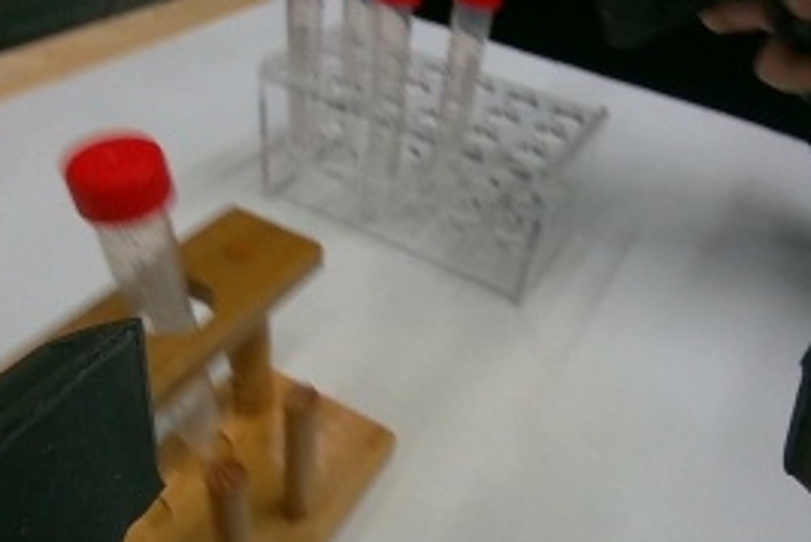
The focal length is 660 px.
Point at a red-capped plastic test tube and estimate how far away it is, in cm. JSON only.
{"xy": [388, 49], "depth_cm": 28.3}
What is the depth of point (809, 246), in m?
0.384
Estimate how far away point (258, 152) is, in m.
0.395
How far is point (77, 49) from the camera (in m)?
0.511
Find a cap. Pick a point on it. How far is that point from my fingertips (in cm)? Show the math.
Where the fingertips would meet: at (464, 365), depth ≈ 11.4 cm
Cap: at (116, 168), depth ≈ 13.4 cm
Forward = object depth - fingertip depth = 13.4 - 11.4 = 2.0 cm
Right of the fingertips ≈ -6.9 cm
Down from the fingertips ≈ -3.9 cm
Total distance = √(forward² + right² + down²) = √(2.0² + (-6.9)² + (-3.9)²) = 8.2 cm
